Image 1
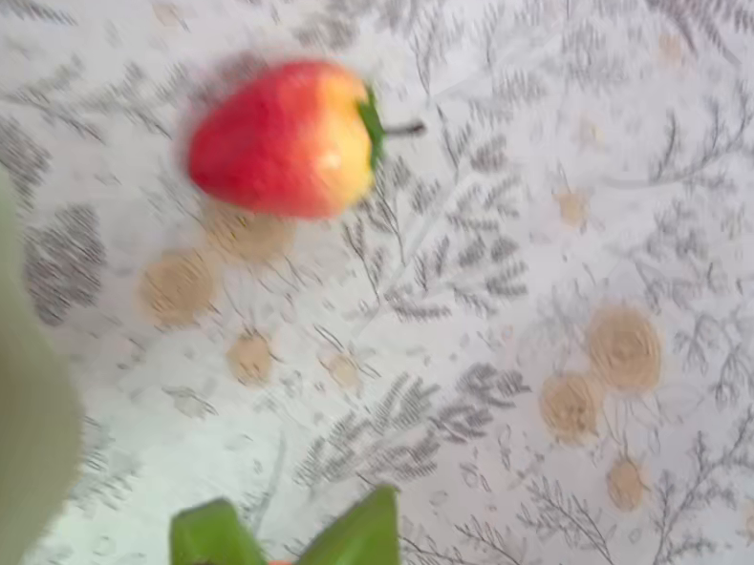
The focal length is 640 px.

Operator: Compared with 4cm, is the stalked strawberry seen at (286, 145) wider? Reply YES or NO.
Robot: YES
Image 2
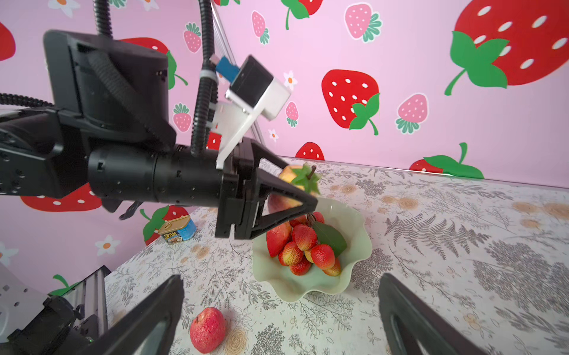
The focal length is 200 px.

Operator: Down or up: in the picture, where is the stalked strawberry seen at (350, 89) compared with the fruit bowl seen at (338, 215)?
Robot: up
